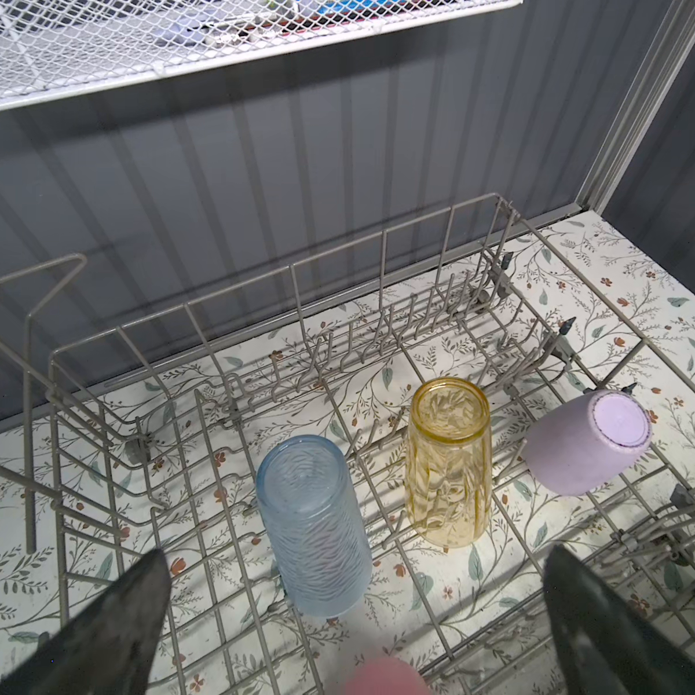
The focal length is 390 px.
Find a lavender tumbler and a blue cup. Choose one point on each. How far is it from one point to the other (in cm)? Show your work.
Lavender tumbler: pixel (589, 440), depth ≈ 32.3 cm
Blue cup: pixel (303, 483), depth ≈ 26.9 cm
Offset in the image plane ≈ 23.0 cm
Depth offset = 32.3 - 26.9 = 5.4 cm
Total distance = √(offset in the image plane² + depth offset²) = √(23.0² + 5.4²) = 23.6 cm
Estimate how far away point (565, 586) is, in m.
0.09
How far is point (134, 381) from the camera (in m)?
0.52
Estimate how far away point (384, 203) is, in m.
0.54
